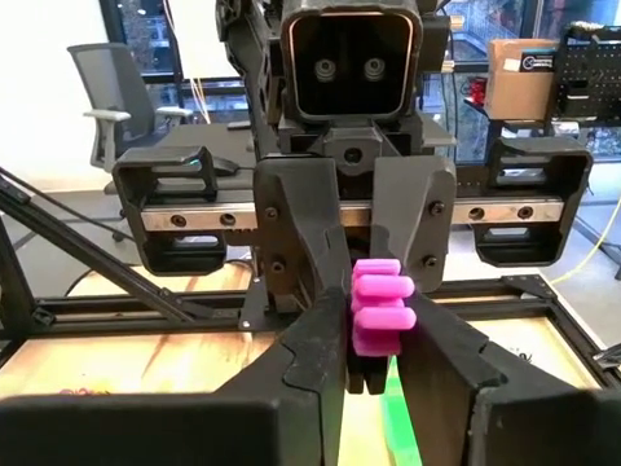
Q1. Depth to pixel (505, 92), please. Round it.
A1. The depth is 2.0 meters.

Q2. Need depth of pixel (361, 372) from the camera. Round it.
A2. That's 0.1 meters.

Q3. Would you say pixel (440, 135) is behind pixel (7, 260), depth-wise, from the camera's view?
A3. yep

Q4. What's the straight distance from pixel (440, 135) over to pixel (361, 372)? Round it.
A4. Around 0.9 meters, point to point.

Q5. Distance, pixel (39, 100) to pixel (505, 92)? Round it.
A5. Roughly 3.0 meters in a straight line.

Q6. Which is farther away in this picture, pixel (39, 100) or pixel (113, 152)?
A6. I think pixel (39, 100).

Q7. For this image, determine the depth of pixel (538, 105). Round it.
A7. About 2.0 meters from the camera.

